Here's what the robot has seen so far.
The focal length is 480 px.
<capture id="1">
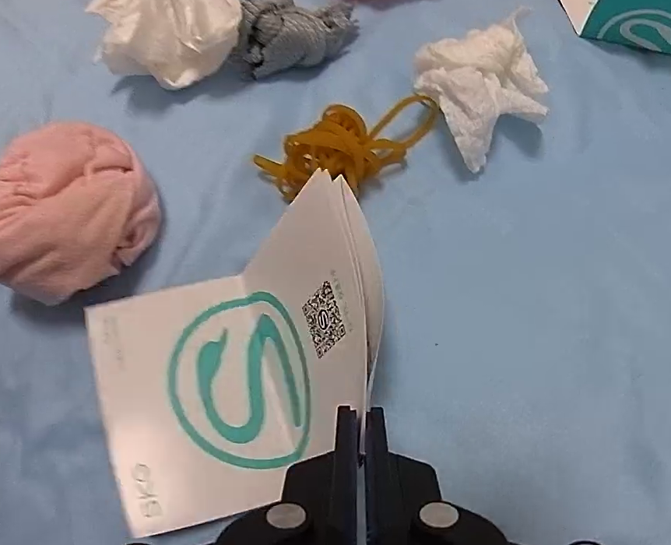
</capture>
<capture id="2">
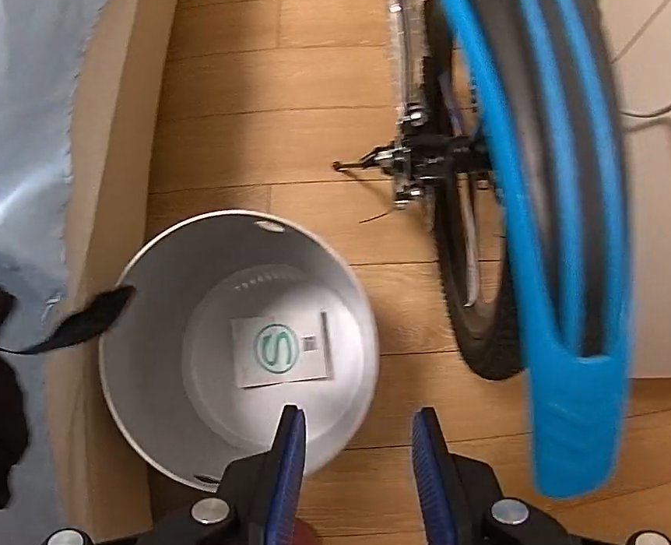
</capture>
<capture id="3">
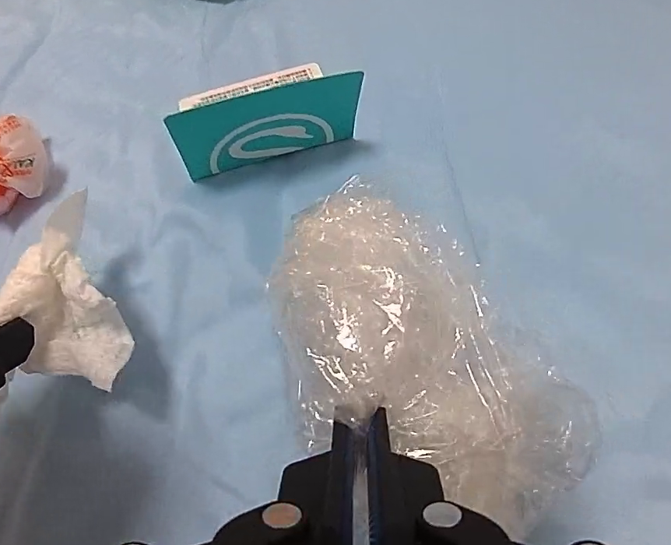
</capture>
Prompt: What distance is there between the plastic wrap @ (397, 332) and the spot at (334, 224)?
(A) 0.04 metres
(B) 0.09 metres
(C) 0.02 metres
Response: A

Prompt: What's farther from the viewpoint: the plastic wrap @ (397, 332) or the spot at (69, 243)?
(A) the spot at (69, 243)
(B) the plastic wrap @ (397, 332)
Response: A

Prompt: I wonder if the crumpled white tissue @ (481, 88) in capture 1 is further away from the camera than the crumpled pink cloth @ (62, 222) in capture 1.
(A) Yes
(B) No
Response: A

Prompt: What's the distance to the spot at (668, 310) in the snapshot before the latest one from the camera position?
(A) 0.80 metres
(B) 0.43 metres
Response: B

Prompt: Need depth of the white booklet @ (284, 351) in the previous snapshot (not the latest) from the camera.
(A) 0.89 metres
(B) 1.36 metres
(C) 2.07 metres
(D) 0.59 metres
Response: D

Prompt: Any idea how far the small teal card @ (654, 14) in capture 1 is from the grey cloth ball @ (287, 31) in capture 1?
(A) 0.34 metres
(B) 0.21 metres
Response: B

